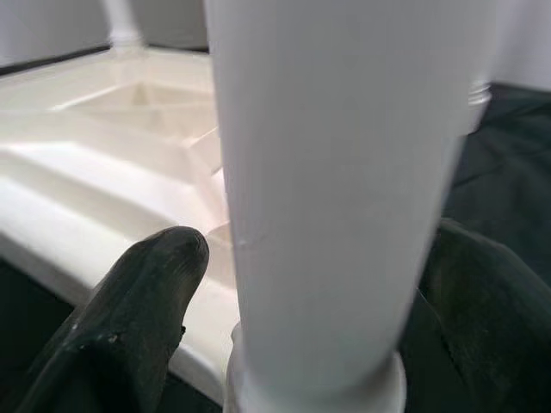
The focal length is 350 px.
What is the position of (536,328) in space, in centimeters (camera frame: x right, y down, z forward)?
(4.3, 2.1, 5.8)

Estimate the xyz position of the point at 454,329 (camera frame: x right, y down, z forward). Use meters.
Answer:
(0.036, 0.026, 0.070)

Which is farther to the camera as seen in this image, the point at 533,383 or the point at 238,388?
the point at 238,388

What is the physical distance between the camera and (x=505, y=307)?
0.063 m

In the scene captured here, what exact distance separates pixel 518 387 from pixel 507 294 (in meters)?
0.015

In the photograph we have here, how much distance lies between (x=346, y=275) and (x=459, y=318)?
2.9cm

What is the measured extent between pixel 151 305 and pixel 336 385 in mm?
40

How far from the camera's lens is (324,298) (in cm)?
6.1

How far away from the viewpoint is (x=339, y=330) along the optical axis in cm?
6.4

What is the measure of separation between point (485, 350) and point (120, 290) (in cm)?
6.8

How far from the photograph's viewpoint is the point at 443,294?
74 millimetres

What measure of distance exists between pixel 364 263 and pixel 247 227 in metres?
0.020

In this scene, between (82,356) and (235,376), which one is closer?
(82,356)

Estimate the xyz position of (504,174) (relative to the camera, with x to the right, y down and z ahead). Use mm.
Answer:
(204, -25, 311)

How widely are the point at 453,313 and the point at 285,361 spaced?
1.40 inches

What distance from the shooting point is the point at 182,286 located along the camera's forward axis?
0.075m

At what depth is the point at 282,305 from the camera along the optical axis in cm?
6.4

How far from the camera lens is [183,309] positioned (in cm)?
7.6

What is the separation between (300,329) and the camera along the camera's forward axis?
0.065 meters

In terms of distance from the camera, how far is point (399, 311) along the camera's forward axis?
0.067 meters
